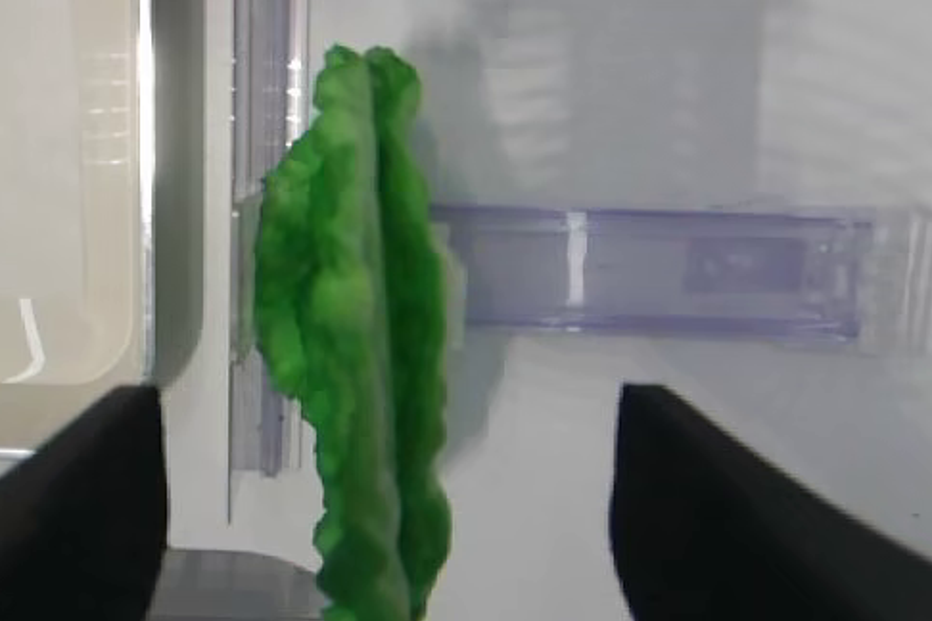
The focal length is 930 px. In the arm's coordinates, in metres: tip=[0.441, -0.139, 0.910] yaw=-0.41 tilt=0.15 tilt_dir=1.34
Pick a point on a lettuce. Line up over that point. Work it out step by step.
Lettuce: pixel (357, 399)
Going straight down, the gripper lands at: (388, 430)
Error right in the image ≈ -0.004 m
Error up in the image ≈ 0.005 m
Image right, in the arm's axes = (cos(yaw), sin(yaw)) = (cos(-0.41), sin(-0.41)) = (0.917, -0.399)
Image up, in the arm's axes = (-sin(yaw), cos(yaw)) = (0.399, 0.917)
Move = error right * image right + error up * image up = -0.004 * (0.917, -0.399) + 0.005 * (0.399, 0.917) = (-0.002, 0.006) m
New position = tip + move = (0.441, -0.139) + (-0.002, 0.006) = (0.439, -0.133) m
Distance to move = sqrt((-0.002)^2 + 0.006^2) = 0.006 m
Lined up before the move (within 0.02 m)? 0.006 < 0.02, so yes
